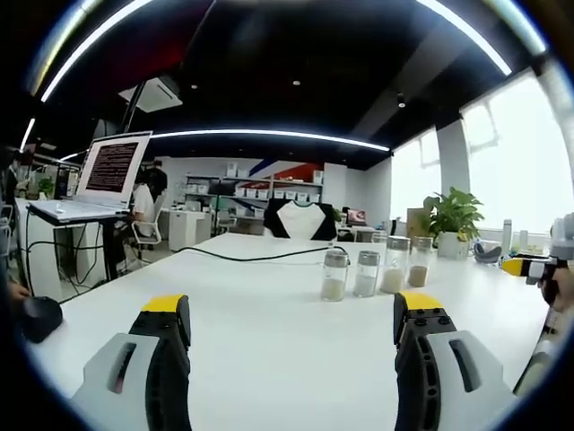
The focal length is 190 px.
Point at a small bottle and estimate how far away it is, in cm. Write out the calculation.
Position in the image: (334, 276)
Edge pixels: (322, 273), (347, 276)
Apparent span = √((347 − 322)² + (276 − 273)²) = 25 px
Actual span ≈ 4.4 cm
Depth = focal length × actual span / apparent span = 190 × 4.4 / 25 = 33.4 cm
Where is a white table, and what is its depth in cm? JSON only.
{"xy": [269, 323], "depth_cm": 23.4}
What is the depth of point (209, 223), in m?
3.914
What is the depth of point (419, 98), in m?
1.950
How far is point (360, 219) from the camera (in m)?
3.257
